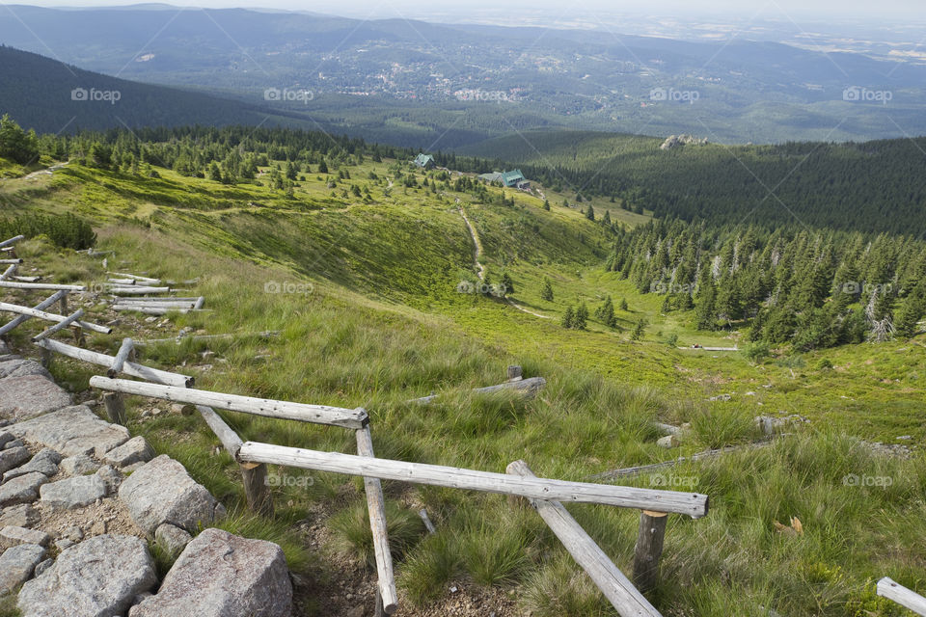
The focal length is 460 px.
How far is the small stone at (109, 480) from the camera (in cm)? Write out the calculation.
Opposite edges: (103, 465), (116, 492)
Physical span ~ 32.4 cm
Span in the image = sqrt((116 - 103)**2 + (492 - 465)**2) = 30 px
Distance from the camera = focal length * physical span / span in the image = 460 * 32.4 / 30 = 496.8 cm
